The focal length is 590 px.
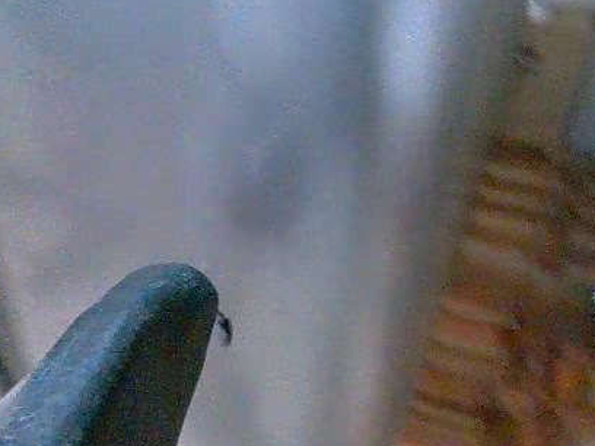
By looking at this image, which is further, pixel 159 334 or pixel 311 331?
pixel 311 331

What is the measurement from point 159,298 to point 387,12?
0.225ft

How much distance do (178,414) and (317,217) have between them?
0.200ft

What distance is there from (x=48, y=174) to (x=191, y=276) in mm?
71

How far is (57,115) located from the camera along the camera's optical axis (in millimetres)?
136

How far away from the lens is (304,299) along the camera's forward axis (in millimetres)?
149

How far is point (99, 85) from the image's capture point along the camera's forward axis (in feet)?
0.425

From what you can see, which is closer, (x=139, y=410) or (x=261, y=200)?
(x=139, y=410)

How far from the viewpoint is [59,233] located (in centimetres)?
15.5

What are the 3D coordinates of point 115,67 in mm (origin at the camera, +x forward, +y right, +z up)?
(126, -37, 32)

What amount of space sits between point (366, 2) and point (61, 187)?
0.084 m

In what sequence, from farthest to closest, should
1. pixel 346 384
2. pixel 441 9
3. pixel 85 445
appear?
pixel 346 384, pixel 441 9, pixel 85 445

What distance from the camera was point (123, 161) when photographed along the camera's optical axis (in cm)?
13.8

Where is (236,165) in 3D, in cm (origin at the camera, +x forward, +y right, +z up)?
(13.2, -1.3, 1.2)

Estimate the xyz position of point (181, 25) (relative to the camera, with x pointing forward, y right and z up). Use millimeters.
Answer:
(118, -22, 38)

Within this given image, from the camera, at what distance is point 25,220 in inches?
6.13

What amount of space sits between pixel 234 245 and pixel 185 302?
0.057 meters

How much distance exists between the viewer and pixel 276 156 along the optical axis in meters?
0.129

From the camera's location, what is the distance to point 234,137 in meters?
0.129

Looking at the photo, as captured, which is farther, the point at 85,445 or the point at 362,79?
the point at 362,79

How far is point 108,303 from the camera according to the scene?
78 mm

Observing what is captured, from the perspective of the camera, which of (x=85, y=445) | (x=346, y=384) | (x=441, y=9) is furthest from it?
(x=346, y=384)
